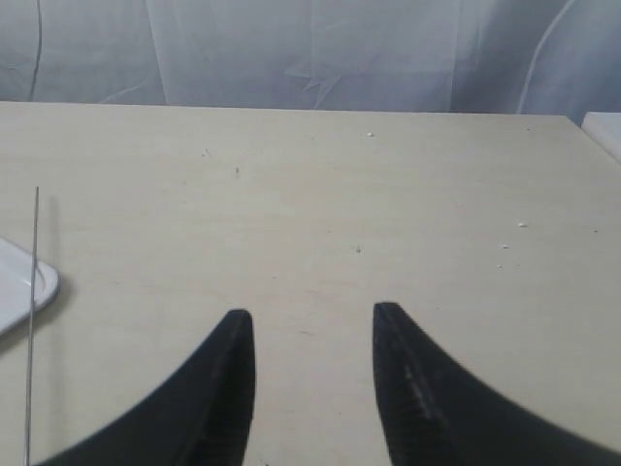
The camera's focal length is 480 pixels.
### what's the real distance pixel (459, 322) to pixel (323, 216)
~15.9 cm

### Give the depth of pixel (374, 74) relative to the camera.
~71.5 cm

### Between pixel (401, 355) and pixel (543, 267), which is at greater depth?
pixel (543, 267)

### Judging from the image, how far is pixel (371, 42) from pixel (401, 355)?
~66.1 cm

### i need the depth for pixel (280, 156)
~54.5 cm

